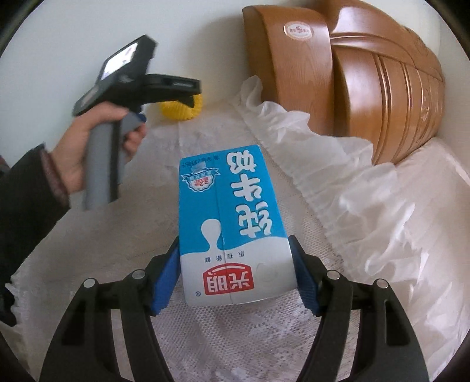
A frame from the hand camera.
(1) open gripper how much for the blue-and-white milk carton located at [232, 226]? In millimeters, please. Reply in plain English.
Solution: Looks like 60 millimetres.
